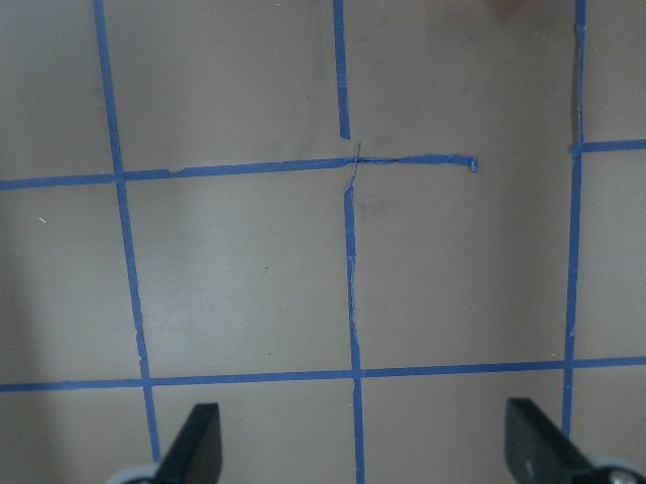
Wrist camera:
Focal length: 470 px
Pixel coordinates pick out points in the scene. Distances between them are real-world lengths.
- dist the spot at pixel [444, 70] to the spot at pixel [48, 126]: 41.9 centimeters
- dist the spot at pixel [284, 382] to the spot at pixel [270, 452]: 9.2 centimeters
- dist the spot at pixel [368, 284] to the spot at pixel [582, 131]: 27.2 centimeters
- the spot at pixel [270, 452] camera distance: 55.9 centimeters
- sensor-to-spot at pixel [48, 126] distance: 49.7 centimeters
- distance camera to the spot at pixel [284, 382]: 54.2 centimeters
